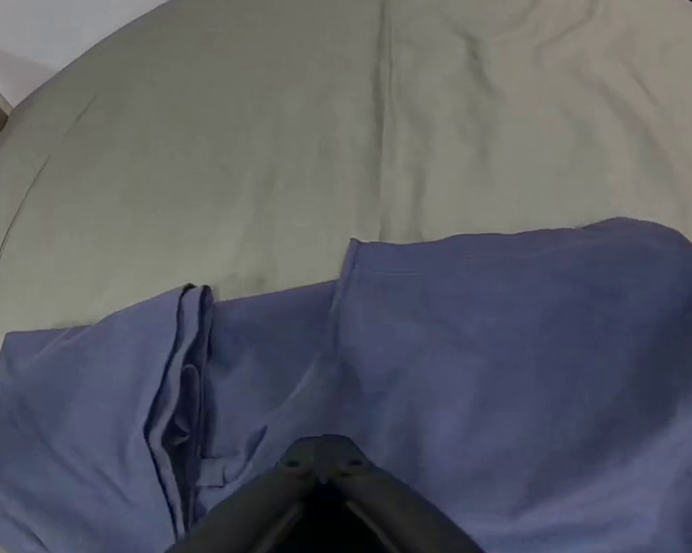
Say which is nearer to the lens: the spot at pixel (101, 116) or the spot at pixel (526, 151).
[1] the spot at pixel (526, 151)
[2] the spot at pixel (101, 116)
1
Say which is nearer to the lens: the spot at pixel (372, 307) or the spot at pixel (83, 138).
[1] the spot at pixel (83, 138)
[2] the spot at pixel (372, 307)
2
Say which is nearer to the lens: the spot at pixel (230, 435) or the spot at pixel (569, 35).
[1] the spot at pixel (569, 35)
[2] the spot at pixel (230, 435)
2
